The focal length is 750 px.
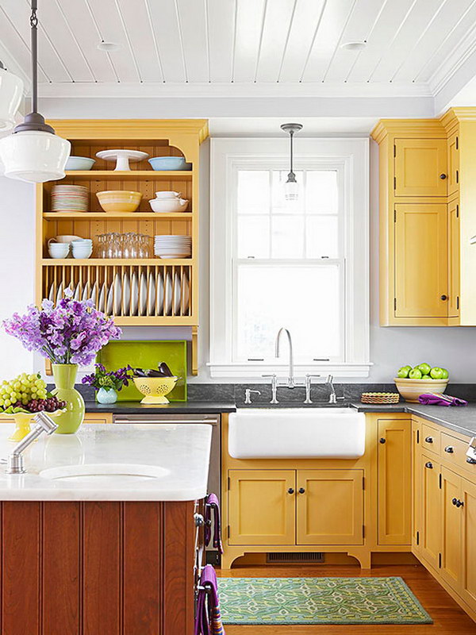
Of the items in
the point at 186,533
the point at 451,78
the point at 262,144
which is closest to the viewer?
the point at 186,533

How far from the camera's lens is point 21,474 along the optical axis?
206cm

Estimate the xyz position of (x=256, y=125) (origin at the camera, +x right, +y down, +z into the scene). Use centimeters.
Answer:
(12, -121, 475)

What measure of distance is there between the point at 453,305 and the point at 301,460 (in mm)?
1328

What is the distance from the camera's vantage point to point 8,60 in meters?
4.04

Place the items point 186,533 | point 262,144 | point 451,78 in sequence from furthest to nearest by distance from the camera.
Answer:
point 262,144 → point 451,78 → point 186,533

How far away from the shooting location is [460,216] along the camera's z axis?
4.48 m

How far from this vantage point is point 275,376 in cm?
481

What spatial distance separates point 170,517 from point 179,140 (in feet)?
10.5

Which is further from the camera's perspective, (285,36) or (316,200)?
(316,200)

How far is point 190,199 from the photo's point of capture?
4934 mm

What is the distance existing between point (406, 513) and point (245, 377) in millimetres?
1320

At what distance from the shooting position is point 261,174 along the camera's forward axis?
502 centimetres

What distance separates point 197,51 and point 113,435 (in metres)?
2.18

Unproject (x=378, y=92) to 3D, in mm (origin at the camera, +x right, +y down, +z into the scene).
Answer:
(862, -1377, 4598)

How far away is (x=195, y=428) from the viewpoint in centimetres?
313

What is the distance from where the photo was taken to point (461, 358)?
4.95 m

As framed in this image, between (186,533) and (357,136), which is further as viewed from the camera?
(357,136)

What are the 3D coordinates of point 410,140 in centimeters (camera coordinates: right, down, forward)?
(108, -111, 470)

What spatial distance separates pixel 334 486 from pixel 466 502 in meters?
1.16

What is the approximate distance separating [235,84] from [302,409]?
2.00m

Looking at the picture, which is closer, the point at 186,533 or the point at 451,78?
the point at 186,533

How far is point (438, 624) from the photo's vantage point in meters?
3.45
